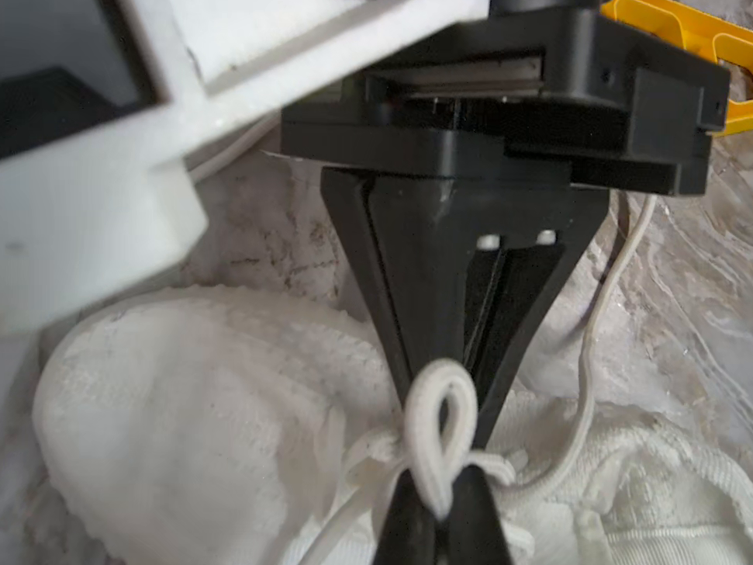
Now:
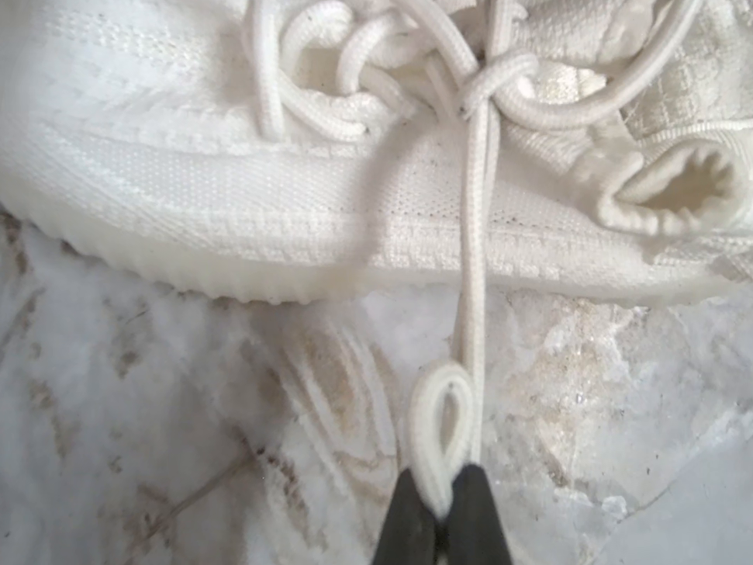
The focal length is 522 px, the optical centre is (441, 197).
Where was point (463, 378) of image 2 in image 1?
out of view
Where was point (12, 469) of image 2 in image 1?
out of view
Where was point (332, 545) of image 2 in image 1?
out of view
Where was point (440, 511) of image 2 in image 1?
on the gripper
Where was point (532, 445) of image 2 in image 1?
out of view
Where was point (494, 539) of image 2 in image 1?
on the gripper
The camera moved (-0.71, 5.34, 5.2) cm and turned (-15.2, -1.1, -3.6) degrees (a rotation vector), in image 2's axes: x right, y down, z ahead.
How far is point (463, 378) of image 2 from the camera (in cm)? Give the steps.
Same point in image 1: out of view, so can't triangulate
Depth: about 8.9 cm
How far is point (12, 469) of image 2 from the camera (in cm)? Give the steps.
Same point in image 1: out of view, so can't triangulate
Depth: about 13.5 cm
